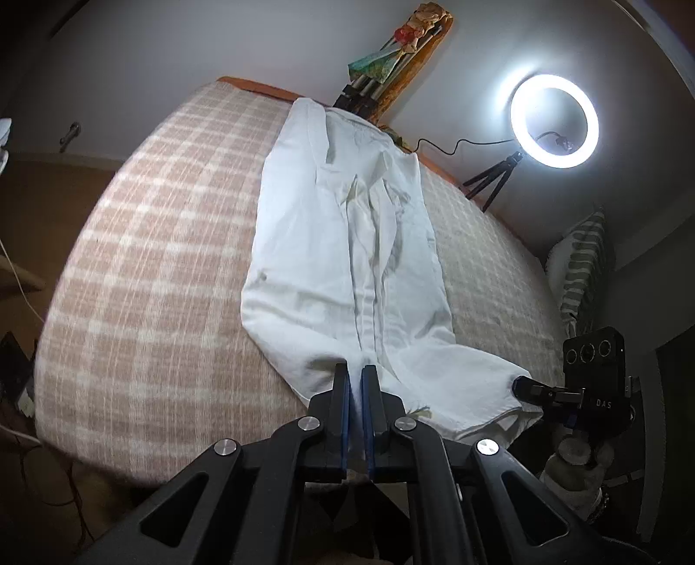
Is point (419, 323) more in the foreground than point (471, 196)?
Yes
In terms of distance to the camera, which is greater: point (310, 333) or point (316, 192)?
Point (316, 192)
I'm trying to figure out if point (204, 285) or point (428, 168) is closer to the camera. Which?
Point (204, 285)
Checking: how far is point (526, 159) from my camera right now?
~590 mm
